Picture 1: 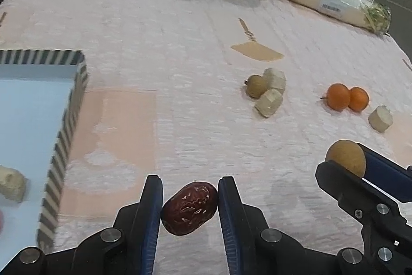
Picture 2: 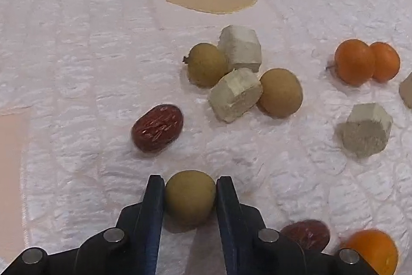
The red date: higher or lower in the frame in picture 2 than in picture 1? higher
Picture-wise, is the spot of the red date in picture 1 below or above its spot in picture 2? below
